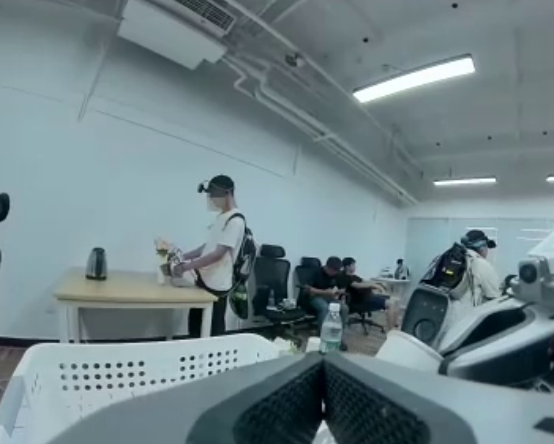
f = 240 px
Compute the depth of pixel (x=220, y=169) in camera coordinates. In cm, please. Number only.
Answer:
272.0
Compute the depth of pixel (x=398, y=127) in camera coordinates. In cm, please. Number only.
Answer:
382.8
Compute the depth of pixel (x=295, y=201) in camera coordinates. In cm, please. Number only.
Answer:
342.3
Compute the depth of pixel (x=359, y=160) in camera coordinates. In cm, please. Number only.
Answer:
370.3
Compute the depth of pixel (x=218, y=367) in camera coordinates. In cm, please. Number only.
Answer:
37.4
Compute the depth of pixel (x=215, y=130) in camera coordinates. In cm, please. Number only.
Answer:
266.8
